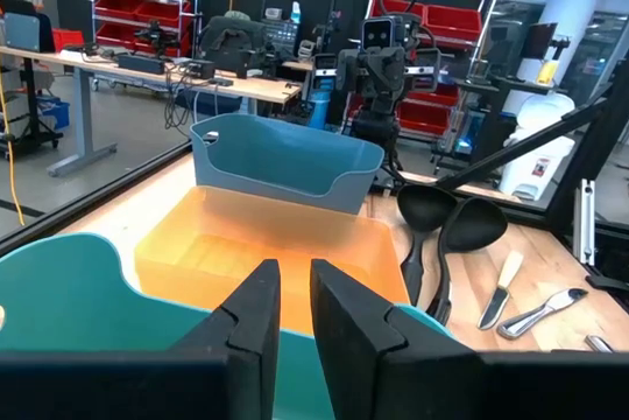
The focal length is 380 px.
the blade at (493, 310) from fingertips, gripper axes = right: 26.5 centimetres; down: 20.6 centimetres; forward: 28.5 centimetres
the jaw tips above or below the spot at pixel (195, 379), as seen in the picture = above
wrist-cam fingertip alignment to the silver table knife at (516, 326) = right: 27.9 centimetres; down: 21.1 centimetres
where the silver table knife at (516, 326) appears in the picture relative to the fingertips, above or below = below
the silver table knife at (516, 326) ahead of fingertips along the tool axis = 26.1 centimetres
